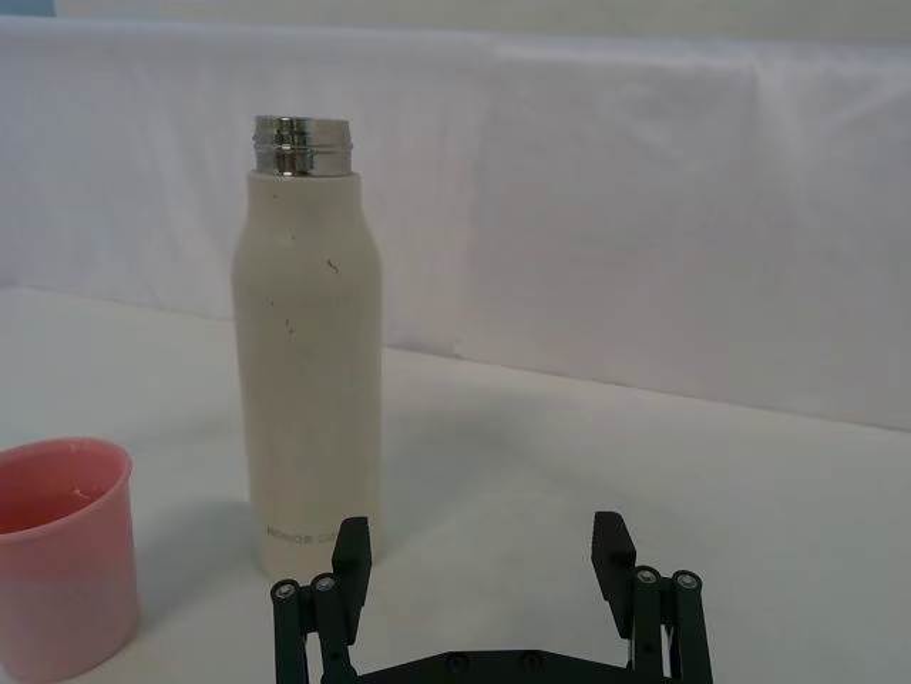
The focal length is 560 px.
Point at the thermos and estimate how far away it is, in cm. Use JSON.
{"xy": [309, 369], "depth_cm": 25.3}
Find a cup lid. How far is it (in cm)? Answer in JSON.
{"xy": [60, 557], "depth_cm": 21.6}
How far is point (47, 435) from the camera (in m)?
0.423
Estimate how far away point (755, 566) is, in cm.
33.1
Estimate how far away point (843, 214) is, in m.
0.457
